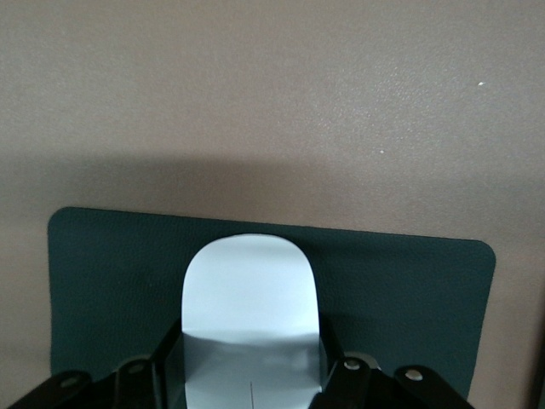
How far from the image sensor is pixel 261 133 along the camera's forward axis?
14.0 cm

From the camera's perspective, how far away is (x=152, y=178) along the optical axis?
0.471 ft

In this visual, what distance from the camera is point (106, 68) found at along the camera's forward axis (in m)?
0.14

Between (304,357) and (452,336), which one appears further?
(452,336)

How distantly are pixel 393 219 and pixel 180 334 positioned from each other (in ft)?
0.35

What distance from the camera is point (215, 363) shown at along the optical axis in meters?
0.13

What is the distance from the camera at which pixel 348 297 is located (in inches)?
6.13

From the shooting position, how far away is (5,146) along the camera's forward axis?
14.0cm

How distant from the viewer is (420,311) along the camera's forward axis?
0.16 meters

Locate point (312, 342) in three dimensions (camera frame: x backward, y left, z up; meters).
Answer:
(-0.135, -0.016, -0.055)

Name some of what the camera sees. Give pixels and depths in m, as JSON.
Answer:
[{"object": "white mouse", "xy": [250, 294], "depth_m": 0.135}]

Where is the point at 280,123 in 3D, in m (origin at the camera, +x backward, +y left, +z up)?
(-0.140, -0.002, 0.036)

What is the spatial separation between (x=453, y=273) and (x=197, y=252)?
4.62 inches

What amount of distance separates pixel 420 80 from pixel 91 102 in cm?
13.8

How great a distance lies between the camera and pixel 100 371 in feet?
0.53

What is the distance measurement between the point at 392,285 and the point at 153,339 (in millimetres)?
118

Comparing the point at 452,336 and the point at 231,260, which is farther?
the point at 452,336
